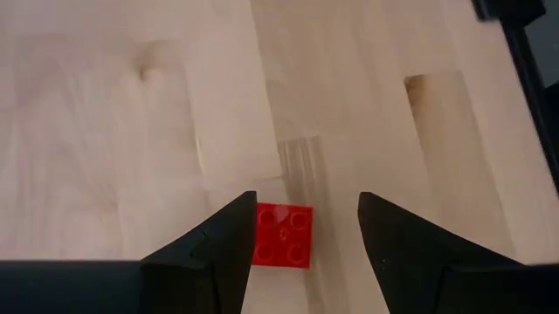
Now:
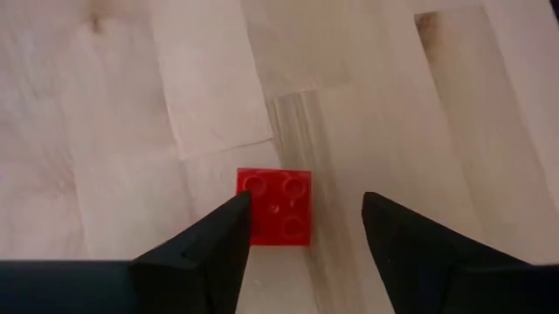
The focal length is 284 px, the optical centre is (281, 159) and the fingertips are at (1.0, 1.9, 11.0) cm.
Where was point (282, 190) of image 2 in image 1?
[289, 222]
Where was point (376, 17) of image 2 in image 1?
[371, 77]
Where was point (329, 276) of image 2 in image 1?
[323, 293]
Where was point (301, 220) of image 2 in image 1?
[303, 248]
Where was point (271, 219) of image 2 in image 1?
[279, 245]
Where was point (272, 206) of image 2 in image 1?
[280, 235]
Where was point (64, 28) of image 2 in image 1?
[117, 75]
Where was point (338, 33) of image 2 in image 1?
[339, 88]
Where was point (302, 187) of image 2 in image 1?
[305, 220]
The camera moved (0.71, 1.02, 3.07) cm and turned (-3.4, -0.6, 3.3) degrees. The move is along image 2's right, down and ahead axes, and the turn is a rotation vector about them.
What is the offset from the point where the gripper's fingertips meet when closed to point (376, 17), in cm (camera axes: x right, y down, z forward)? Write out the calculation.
Same point in image 1: (371, 77)
Lens distortion: small
With the camera's turn undone = (371, 77) rotated by (3.4, 0.6, -3.3) degrees = (371, 53)
Disparity in y = 53 - 17 = 36 px
Pixels from centre = 53 - 159 = -106 px
Depth = (focal length × move down - pixels from centre × move ahead) / disparity = (284 × 1.02 - (-106) × 3.07) / 36 = (289.68 - (-325.42)) / 36 = 615.1 / 36 = 17.1 cm
Right of the camera = (x - centre x) × depth / focal length = (376 - 281) × 17.1 / 284 = 5.7 cm
Down from the camera = (y - centre y) × depth / focal length = (17 - 159) × 17.1 / 284 = -8.6 cm
From the fingertips = (right, down, depth) - fingertips = (5.7, -8.6, 17.1) - (1.0, 1.9, 11.0) = (4.7, -10.5, 6.1) cm
If I closed now, would that point be between the fingertips? no
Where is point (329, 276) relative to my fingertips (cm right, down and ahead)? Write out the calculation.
Same point in image 1: (323, 293)
Lens distortion: small
With the camera's turn undone = (323, 293) rotated by (3.4, 0.6, -3.3) degrees = (332, 271)
Disparity in y = 271 - 276 = -5 px, too small to triangulate
Depth ≈ 14.1 cm
Right of the camera = (x - centre x) × depth / focal length = (329 - 281) × 14.1 / 284 = 2.4 cm
Down from the camera = (y - centre y) × depth / focal length = (276 - 159) × 14.1 / 284 = 5.8 cm
From the fingertips = (right, down, depth) - fingertips = (2.4, 5.8, 14.1) - (1.0, 1.9, 11.0) = (1.4, 3.9, 3.1) cm
If I closed now, would that point be between the fingertips? no
